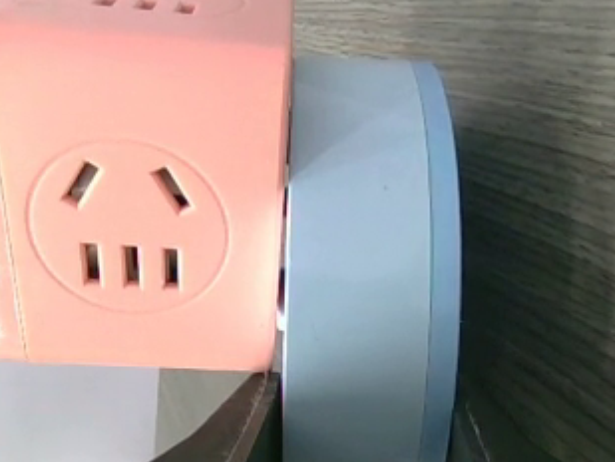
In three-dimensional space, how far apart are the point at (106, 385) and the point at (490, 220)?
52.6 centimeters
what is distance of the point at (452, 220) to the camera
12.1 centimeters
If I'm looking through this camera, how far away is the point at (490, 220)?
16.8 centimeters
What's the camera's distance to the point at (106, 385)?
63.7 centimeters
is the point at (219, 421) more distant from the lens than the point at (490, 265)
nope
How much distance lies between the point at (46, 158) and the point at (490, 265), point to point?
9.3 centimeters
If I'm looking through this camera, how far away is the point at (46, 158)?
11.9 centimeters
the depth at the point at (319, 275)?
12.0 centimeters
